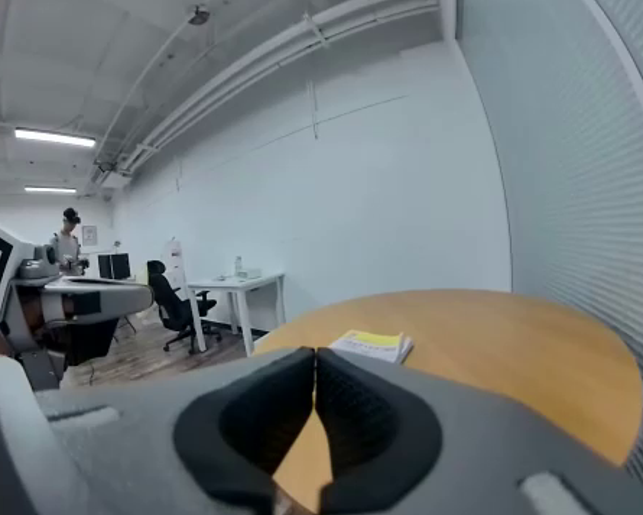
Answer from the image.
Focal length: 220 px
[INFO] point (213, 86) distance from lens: 1.77m.
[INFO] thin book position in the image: (372, 346)
